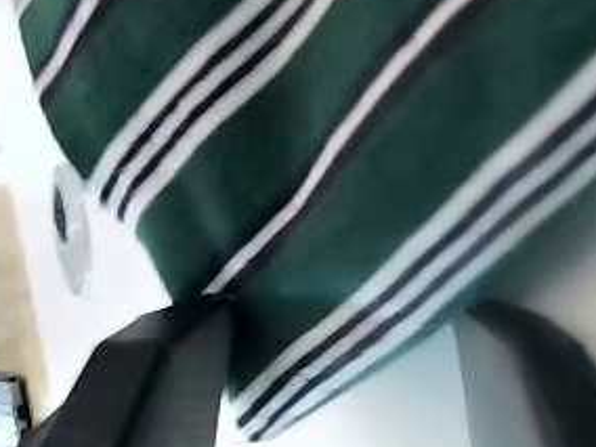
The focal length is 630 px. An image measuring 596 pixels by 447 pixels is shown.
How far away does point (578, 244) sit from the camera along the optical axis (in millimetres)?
78

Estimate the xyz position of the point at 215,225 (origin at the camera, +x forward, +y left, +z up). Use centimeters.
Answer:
(10.6, 1.4, 0.0)

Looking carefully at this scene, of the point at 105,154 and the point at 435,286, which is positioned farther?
the point at 105,154

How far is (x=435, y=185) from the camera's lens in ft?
0.258

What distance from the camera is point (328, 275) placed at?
9.0 centimetres

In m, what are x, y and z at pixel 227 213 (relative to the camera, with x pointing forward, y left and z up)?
(0.105, 0.011, 0.002)

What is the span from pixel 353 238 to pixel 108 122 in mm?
56

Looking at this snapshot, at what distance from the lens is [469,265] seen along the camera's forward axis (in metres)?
0.082

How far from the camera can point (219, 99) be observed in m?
0.106

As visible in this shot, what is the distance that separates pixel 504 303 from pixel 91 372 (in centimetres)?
5.3

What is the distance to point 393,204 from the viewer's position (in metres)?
0.082

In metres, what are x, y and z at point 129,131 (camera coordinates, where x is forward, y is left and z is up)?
(0.115, 0.030, 0.016)

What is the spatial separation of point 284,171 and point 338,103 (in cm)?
1.5

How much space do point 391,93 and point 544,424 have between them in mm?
44

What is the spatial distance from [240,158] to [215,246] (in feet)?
0.050

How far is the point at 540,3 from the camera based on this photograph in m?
0.071

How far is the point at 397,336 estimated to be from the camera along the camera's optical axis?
0.090 meters

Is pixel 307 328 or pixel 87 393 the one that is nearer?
pixel 87 393

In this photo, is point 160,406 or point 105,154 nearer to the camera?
point 160,406

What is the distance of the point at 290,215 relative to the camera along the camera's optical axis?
97 mm

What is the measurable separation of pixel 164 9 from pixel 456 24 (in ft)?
0.176
